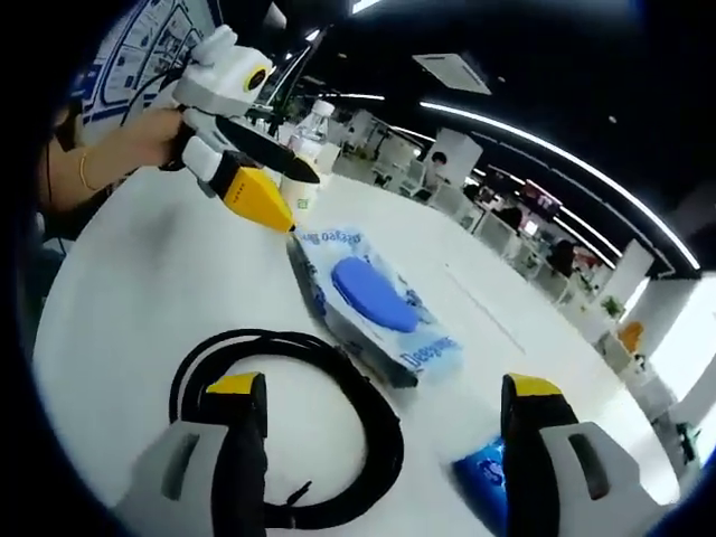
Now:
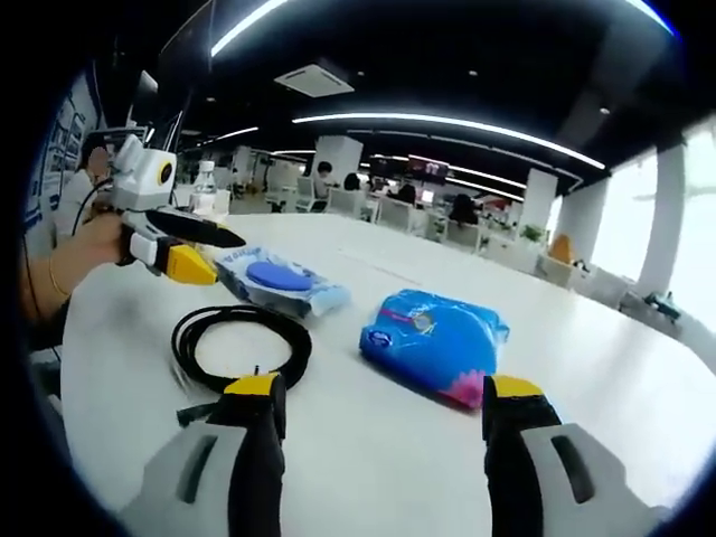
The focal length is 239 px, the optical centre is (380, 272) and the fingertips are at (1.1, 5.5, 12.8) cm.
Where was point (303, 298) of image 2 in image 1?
[409, 364]
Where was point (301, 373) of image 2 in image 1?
[370, 504]
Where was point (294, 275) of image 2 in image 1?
[395, 298]
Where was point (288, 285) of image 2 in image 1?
[384, 318]
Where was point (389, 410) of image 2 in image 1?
out of view
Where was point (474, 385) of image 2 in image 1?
out of view
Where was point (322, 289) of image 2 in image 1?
[435, 349]
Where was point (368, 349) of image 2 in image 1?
[472, 475]
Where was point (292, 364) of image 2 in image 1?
[358, 490]
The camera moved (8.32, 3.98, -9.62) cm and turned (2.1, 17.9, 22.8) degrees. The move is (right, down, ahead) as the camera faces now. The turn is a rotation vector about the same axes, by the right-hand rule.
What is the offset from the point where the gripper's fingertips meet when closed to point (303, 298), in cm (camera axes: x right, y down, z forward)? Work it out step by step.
Same point in image 1: (409, 364)
Lens distortion: small
Corrected for the turn = (409, 364) rotated by (-2.1, -17.9, -22.8) degrees = (371, 369)
Disparity in y = 369 - 298 = 71 px
Pixels from centre = 369 - 272 = 97 px
Depth = (focal length * move down - pixels from centre * move ahead) / disparity = (239 * 3.98 - 97 * (-9.62)) / 71 = (951.22 - (-933.14)) / 71 = 1884.36 / 71 = 26.5 cm
Right of the camera ≈ -8.9 cm
Down from the camera ≈ 3.0 cm
Offset = (right, down, depth) - fingertips = (-8.9, 3.0, 26.5) - (1.1, 5.5, 12.8) = (-10.0, -2.5, 13.7) cm
If I closed now, would that point be between the fingertips? no
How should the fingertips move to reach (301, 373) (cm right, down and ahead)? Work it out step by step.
Same point in image 1: (370, 504)
Lens distortion: too large to triangulate
Depth by eye ≈ 17.7 cm
Right of the camera ≈ -6.5 cm
Down from the camera ≈ 8.3 cm
Offset = (right, down, depth) - fingertips = (-6.5, 8.3, 17.7) - (1.1, 5.5, 12.8) = (-7.6, 2.8, 4.9) cm
If I closed now, would that point be between the fingertips? no
